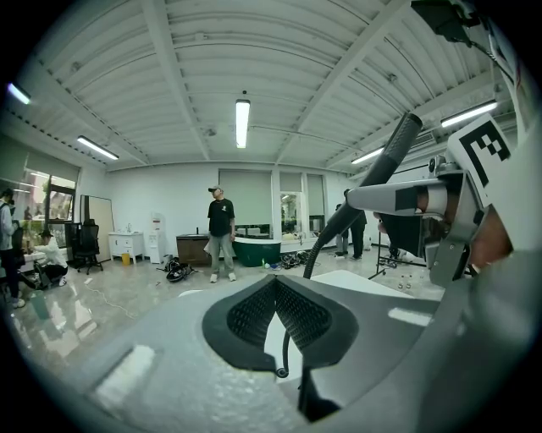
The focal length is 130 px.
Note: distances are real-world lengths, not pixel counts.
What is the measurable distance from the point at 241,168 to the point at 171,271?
294.5 cm

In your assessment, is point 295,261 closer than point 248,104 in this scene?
No

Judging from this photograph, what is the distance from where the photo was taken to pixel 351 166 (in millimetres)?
3901

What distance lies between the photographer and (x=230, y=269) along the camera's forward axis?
7.102 feet

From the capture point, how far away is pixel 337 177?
4.23 metres

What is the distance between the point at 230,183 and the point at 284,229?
2.02 meters

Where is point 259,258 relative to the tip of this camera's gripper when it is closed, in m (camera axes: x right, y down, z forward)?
(-0.309, 0.903, 2.611)

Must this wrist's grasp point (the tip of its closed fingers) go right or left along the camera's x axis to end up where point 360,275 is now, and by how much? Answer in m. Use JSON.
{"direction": "right", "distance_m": 1.588}

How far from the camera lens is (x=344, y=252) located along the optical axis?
3.24 metres

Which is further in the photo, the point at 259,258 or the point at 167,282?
the point at 259,258

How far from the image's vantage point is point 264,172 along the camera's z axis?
11.945ft

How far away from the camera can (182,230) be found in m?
2.87

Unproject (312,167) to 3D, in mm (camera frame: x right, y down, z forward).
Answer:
(1219, -1482, 3712)

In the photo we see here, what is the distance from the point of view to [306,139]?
2.59 meters

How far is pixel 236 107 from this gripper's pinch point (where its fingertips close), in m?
1.89

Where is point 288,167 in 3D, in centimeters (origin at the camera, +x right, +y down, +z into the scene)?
(45.7, -145.9, 372.7)

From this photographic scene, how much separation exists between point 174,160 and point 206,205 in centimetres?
148.9

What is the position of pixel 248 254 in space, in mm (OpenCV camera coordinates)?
(-531, 844, 2659)

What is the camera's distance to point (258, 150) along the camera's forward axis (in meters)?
3.06

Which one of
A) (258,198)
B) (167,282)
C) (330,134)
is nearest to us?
(167,282)

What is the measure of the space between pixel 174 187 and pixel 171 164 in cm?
68.3

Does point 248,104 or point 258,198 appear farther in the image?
point 258,198

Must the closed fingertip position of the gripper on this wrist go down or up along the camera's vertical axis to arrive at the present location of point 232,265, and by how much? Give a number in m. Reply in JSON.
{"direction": "down", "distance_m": 0.863}

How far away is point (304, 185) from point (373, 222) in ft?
8.75

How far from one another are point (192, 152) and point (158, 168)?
1153 mm

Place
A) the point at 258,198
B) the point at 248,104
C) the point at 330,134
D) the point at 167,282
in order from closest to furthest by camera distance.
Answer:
the point at 248,104 → the point at 167,282 → the point at 330,134 → the point at 258,198

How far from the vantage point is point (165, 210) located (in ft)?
9.08
